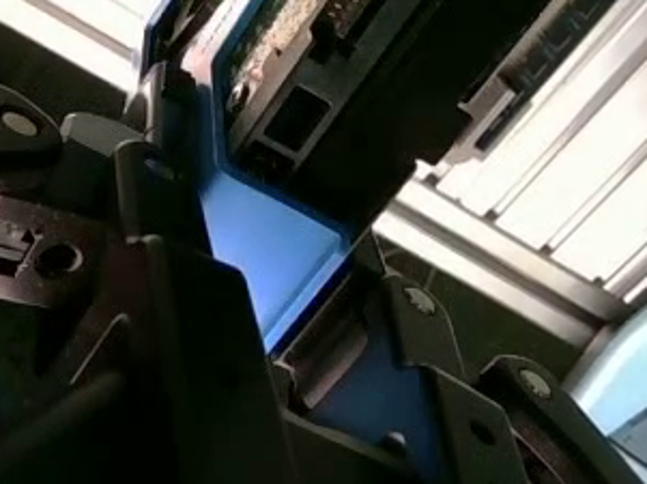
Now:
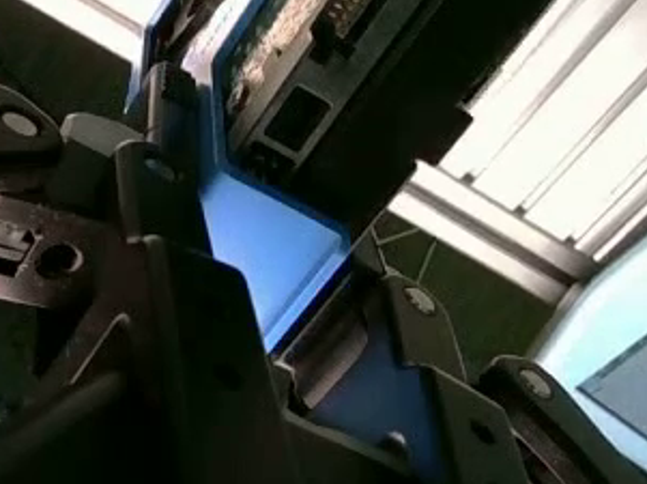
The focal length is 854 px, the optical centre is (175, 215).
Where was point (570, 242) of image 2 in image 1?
[599, 282]
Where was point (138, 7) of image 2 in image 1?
[133, 31]
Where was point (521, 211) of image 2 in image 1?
[547, 251]
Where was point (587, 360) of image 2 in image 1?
[618, 407]
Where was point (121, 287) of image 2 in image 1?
on the gripper
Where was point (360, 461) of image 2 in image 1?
on the gripper
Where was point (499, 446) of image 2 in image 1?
on the gripper
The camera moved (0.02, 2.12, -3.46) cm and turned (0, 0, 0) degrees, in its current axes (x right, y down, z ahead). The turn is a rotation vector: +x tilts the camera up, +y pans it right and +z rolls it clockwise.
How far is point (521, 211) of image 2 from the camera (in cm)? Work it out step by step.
Match in image 1: (547, 251)
Lens distortion: small
With the camera's turn undone = (547, 251) rotated by (0, 0, 0) degrees = (547, 251)
Disparity in y = 251 − 211 = 40 px
Pixels from centre = 251 − 215 = 36 px
Depth = (focal length × move down − pixels from centre × move ahead) ÷ disparity = (854 × 2.12 − 36 × (-3.46)) ÷ 40 = (1810.48 − (-124.56)) ÷ 40 = 1935.04 ÷ 40 = 48.4 cm
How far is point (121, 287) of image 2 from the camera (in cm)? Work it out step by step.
Match in image 1: it moves with the camera, so can't triangulate
Depth by eye ≈ 9.7 cm
